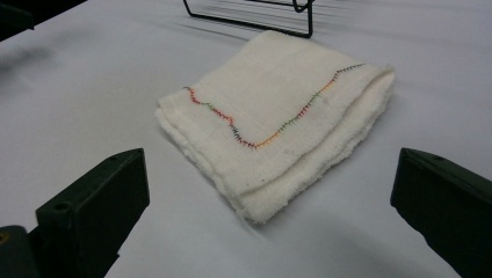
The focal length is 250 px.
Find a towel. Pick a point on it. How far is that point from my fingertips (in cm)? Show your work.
Where the fingertips would meet: pixel (265, 158), depth ≈ 11.2 cm
Towel: pixel (273, 122), depth ≈ 17.8 cm
Forward = object depth − fingertip depth = 17.8 − 11.2 = 6.6 cm
Right of the fingertips ≈ 1.1 cm
Down from the fingertips ≈ -2.1 cm
Distance = √(forward² + right² + down²) = √(6.6² + 1.1² + (-2.1)²) = 7.0 cm
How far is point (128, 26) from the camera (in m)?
0.391
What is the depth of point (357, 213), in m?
0.135
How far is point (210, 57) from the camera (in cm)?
27.6
